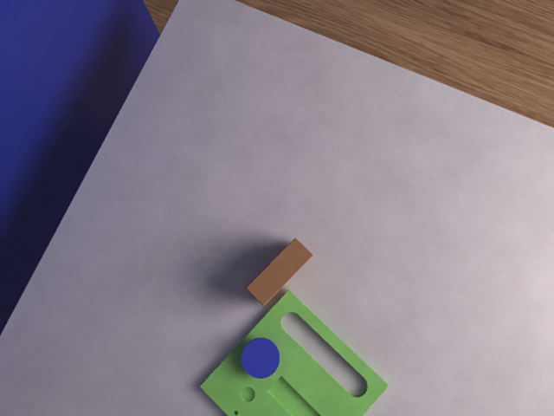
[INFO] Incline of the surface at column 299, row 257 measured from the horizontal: 0°
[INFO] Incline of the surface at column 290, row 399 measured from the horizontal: 0°
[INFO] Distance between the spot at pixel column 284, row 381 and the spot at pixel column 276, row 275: 14 centimetres
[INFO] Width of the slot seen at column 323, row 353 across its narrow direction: 3 centimetres
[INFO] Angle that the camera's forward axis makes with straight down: 10°
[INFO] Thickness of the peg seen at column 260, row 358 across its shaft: 5 centimetres
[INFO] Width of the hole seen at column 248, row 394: 2 centimetres
